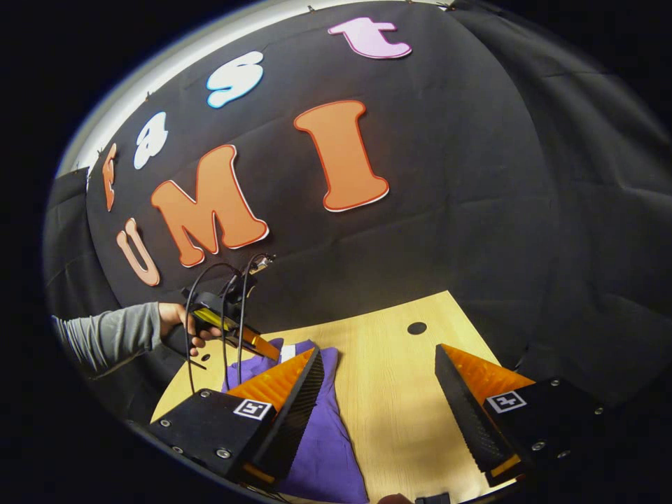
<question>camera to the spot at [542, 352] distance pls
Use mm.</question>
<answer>approx. 520 millimeters</answer>
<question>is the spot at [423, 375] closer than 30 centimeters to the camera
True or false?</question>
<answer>false</answer>
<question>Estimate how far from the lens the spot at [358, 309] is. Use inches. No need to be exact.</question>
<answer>approx. 28 inches</answer>
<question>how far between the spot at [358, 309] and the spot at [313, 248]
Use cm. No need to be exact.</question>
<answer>approx. 28 centimeters</answer>
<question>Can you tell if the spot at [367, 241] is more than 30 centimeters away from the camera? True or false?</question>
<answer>true</answer>
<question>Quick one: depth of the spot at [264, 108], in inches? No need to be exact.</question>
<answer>approx. 17 inches</answer>
